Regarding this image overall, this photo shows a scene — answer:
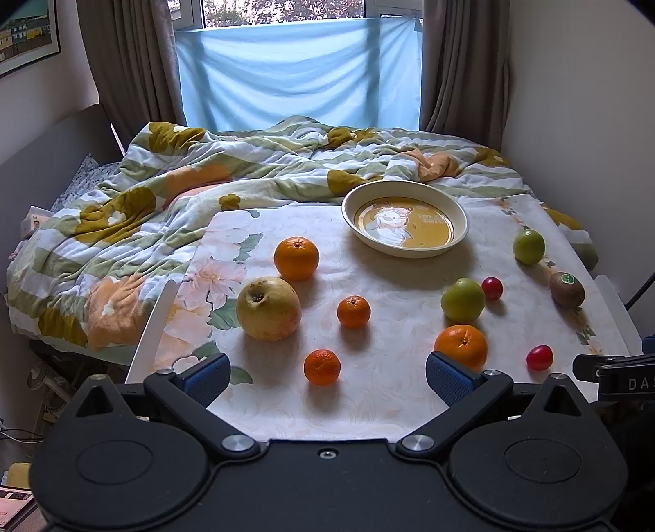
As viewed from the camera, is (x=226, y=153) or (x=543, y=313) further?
(x=226, y=153)

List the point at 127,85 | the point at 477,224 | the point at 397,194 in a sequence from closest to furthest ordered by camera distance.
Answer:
the point at 477,224
the point at 397,194
the point at 127,85

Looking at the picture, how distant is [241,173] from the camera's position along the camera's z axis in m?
0.96

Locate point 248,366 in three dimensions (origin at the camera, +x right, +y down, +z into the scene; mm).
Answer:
(-86, 86, 312)

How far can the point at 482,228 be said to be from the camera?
1.541 feet

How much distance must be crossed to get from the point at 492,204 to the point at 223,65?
1.50m

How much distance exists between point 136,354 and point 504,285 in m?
0.47

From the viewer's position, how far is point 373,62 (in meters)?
1.26

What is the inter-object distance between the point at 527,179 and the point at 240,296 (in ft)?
4.52

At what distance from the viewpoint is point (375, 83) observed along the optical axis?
4.420 ft

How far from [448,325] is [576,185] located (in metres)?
0.98

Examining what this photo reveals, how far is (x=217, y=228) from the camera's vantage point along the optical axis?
0.48 metres

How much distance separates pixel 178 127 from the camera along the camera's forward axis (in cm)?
100.6

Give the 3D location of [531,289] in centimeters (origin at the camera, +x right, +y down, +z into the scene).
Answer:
(29.3, 0.6, 37.1)

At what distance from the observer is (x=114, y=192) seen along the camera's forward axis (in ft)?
2.87

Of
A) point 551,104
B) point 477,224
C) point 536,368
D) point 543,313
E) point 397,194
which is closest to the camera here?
point 536,368

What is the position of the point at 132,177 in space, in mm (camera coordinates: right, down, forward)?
(-741, -409, 930)

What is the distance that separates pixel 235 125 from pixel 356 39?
810mm

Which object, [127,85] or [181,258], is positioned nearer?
[181,258]

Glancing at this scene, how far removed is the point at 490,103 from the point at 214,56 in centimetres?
146.0

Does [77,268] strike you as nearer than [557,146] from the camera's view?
Yes

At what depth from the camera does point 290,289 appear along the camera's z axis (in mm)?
321

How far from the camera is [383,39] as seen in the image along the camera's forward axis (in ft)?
3.81
